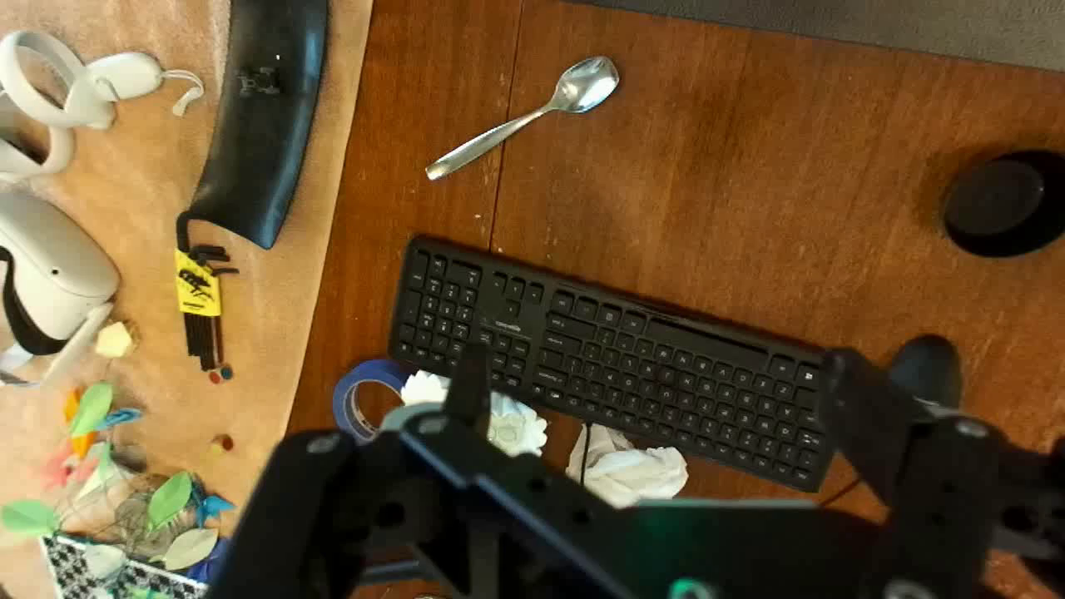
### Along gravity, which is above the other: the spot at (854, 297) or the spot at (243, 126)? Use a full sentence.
Of the spot at (854, 297) and the spot at (243, 126), the spot at (243, 126) is higher.

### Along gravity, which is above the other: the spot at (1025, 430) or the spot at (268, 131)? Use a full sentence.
The one that's higher is the spot at (268, 131).

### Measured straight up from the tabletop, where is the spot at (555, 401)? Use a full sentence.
The spot at (555, 401) is 0.6 inches above the tabletop.

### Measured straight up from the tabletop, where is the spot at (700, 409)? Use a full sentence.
Measured up from the tabletop, the spot at (700, 409) is at 0.7 inches.

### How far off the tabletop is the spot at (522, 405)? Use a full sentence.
The spot at (522, 405) is 0.6 inches above the tabletop.

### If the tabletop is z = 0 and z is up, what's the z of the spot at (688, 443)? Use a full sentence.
Relative to the tabletop, the height of the spot at (688, 443) is 0.8 inches.

